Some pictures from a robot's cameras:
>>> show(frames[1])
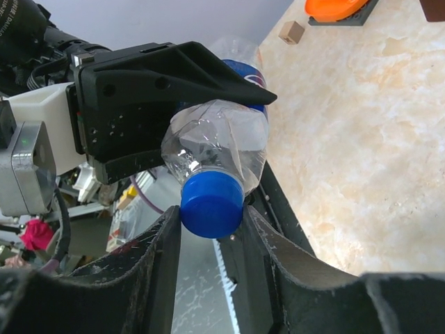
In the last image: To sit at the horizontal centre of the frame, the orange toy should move left.
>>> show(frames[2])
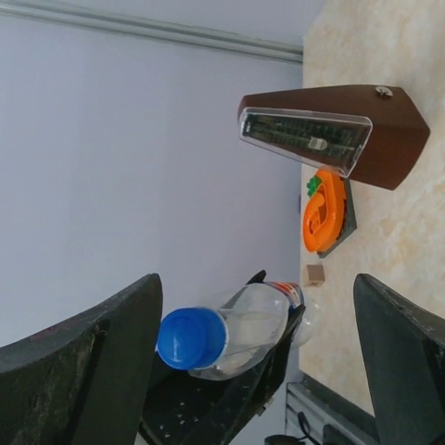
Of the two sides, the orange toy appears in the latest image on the right.
